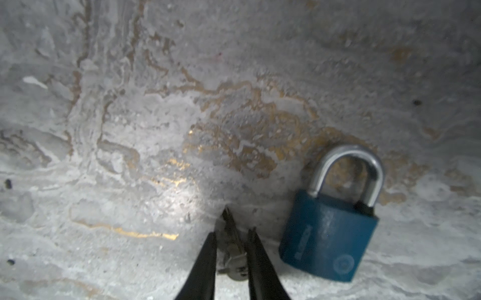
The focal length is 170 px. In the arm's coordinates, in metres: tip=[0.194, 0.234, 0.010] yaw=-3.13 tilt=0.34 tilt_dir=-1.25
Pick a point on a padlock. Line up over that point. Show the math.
Padlock: pixel (331, 226)
Going straight down, the gripper lands at: (230, 241)
Offset right in the picture ≈ 0.048 m
Offset up in the picture ≈ 0.018 m
Picture right, in the arm's axes = (cos(yaw), sin(yaw)) = (cos(-3.13), sin(-3.13)) = (-1.000, -0.012)
Picture up, in the arm's axes = (-sin(yaw), cos(yaw)) = (0.012, -1.000)
Move = offset right · picture right + offset up · picture up = 0.048 · (-1.000, -0.012) + 0.018 · (0.012, -1.000) = (-0.048, -0.019) m
New position = tip + move = (0.194, 0.234) + (-0.048, -0.019) = (0.146, 0.215) m
Distance to move = √((-0.048)² + (-0.019)²) = 0.052 m
Lined up to begin with (within 0.02 m)? 0.052 ≥ 0.02, so no
